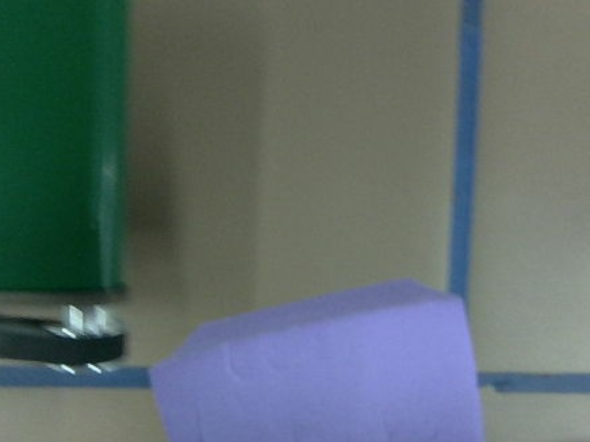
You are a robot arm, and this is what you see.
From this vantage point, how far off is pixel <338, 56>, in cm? Somewhere near 28.1 cm.
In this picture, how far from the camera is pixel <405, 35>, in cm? The camera is 28.3 cm from pixel <405, 35>.
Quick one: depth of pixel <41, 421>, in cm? 27.7 cm.
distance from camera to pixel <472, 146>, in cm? I'd say 28.7 cm.
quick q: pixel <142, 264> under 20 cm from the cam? nope
